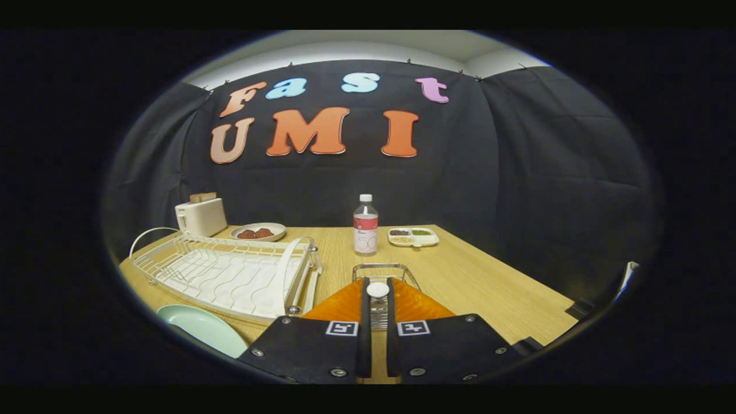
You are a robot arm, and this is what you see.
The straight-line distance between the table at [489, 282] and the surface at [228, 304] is 18.5 in.
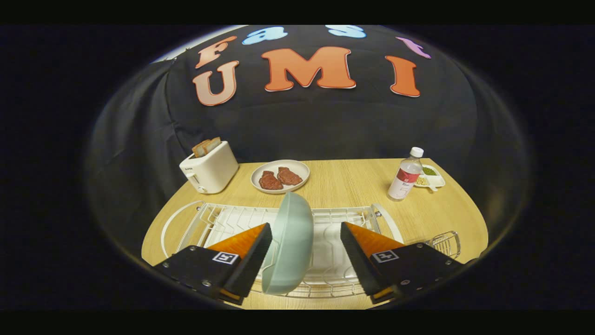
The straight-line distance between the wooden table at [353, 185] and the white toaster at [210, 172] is 18.0 in.
